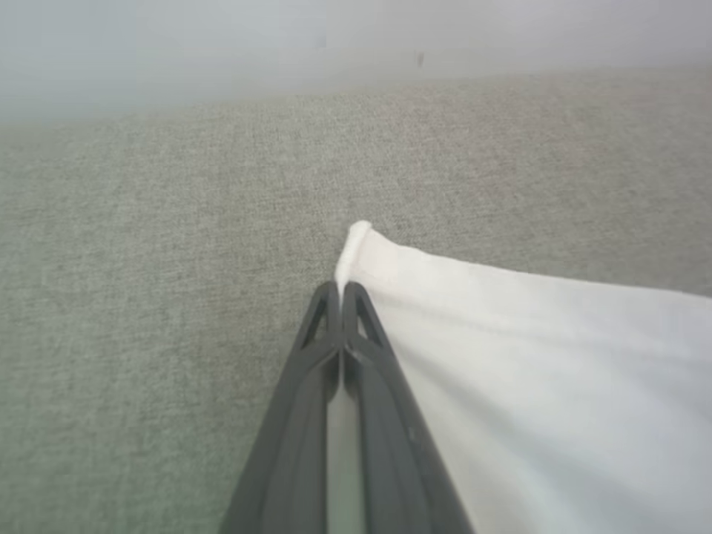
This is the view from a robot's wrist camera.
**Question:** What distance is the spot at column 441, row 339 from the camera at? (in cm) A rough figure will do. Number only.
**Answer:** 11

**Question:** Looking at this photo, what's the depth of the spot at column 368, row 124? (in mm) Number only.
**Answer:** 154

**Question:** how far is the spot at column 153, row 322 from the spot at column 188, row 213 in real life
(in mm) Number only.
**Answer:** 41

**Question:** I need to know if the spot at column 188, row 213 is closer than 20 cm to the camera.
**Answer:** Yep.

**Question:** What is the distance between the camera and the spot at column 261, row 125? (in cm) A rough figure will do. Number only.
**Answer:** 15

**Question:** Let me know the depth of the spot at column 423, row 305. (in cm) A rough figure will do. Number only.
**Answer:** 11

